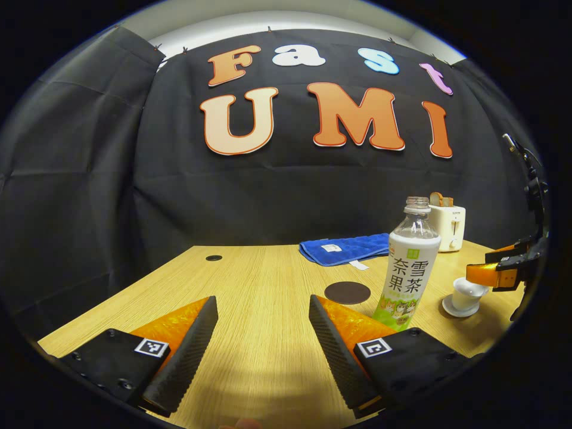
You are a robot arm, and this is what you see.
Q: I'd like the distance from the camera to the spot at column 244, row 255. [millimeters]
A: 619 mm
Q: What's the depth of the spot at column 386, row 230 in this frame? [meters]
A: 0.731 m
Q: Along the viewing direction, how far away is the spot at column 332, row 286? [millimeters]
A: 393 mm
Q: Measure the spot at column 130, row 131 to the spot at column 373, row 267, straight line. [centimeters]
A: 110.9 cm
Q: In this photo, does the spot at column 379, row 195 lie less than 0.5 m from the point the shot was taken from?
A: no
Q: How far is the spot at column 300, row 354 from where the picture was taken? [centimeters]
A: 18.6 cm
